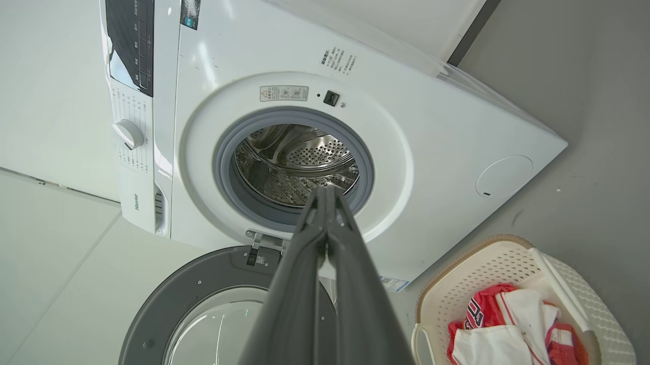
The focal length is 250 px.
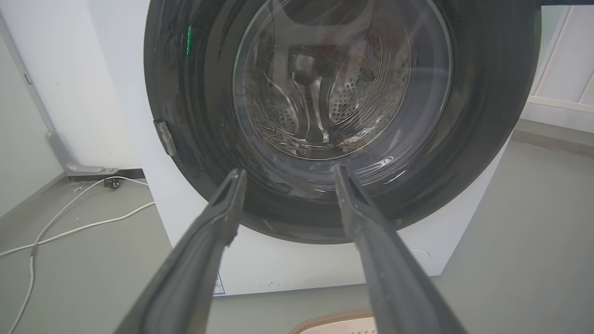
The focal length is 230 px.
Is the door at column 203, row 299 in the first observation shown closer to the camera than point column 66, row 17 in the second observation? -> Yep.
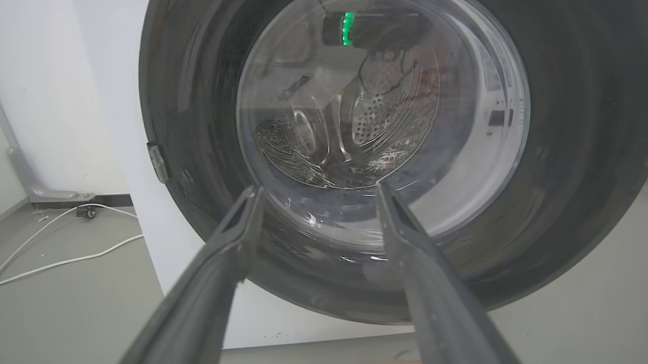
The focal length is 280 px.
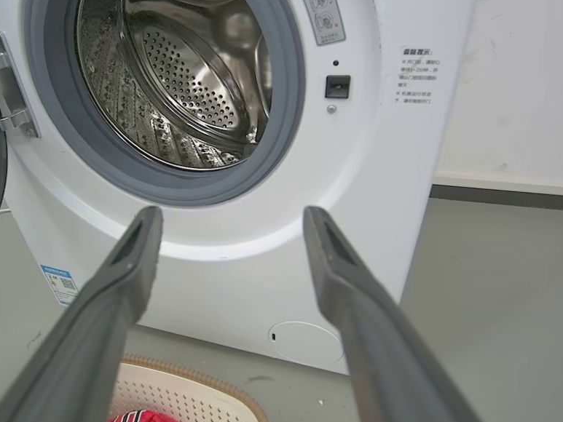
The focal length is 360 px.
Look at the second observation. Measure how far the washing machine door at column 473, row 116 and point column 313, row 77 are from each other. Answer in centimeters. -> Roughly 23.8 centimetres.
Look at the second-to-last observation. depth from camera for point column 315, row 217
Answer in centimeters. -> Roughly 43.9 centimetres.
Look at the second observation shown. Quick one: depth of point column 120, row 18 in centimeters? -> Roughly 25.3 centimetres.
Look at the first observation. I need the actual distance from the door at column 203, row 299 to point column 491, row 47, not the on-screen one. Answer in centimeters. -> Roughly 107.9 centimetres.
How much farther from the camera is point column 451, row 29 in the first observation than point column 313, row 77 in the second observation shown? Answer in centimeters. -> 48.7 centimetres.
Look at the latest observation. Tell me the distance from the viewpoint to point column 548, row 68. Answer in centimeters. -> Roughly 81.9 centimetres.
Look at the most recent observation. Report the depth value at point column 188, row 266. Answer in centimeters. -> Roughly 52.1 centimetres.
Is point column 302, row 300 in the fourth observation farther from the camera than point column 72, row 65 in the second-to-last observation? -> Nope.
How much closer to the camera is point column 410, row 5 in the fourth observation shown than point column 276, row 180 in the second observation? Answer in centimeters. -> 8.7 centimetres.
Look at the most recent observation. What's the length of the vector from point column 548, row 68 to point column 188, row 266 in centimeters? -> Roughly 85.2 centimetres.
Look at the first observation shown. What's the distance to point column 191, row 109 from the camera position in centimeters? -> Roughly 42.7 centimetres.
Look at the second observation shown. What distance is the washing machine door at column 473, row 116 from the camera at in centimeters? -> Roughly 31.5 centimetres.
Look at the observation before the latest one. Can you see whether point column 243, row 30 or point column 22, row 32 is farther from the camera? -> Point column 22, row 32.
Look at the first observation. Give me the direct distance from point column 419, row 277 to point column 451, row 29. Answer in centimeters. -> Roughly 84.2 centimetres.
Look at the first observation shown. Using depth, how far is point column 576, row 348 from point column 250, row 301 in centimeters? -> Roughly 59.2 centimetres.
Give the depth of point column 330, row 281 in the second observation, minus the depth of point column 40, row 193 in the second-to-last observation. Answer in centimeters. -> -40.8 centimetres.
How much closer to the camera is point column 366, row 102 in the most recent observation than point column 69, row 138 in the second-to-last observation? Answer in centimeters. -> 54.0 centimetres.
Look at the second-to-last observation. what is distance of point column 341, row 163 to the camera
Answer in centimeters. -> Roughly 45.0 centimetres.
